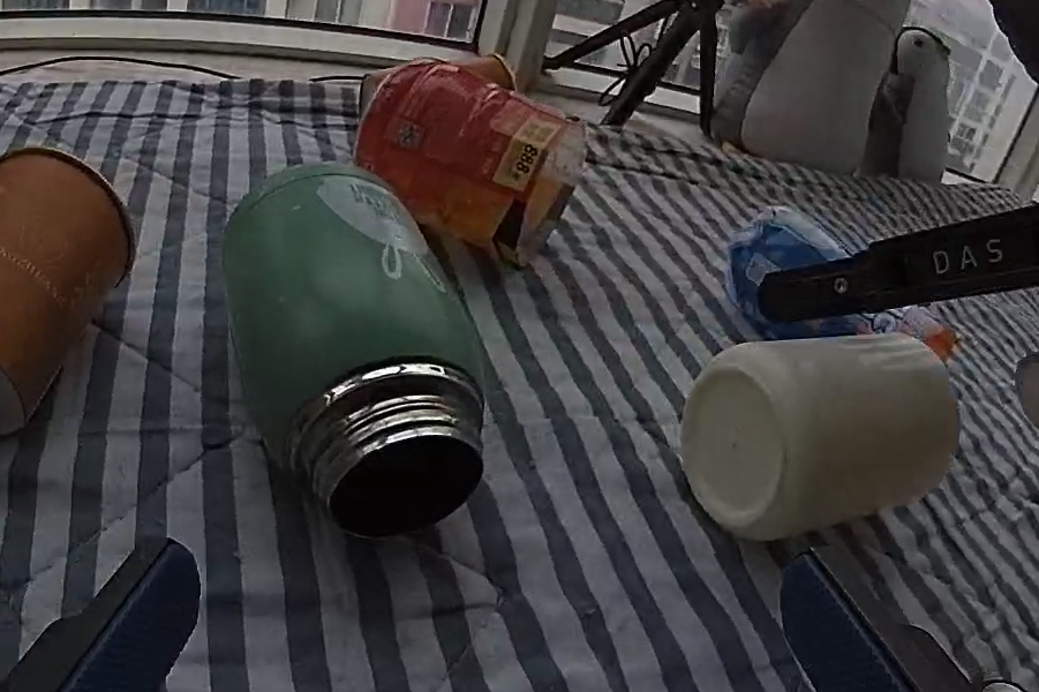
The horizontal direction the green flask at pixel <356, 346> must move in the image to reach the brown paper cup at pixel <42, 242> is left.
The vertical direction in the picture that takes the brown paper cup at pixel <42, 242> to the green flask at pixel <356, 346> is down.
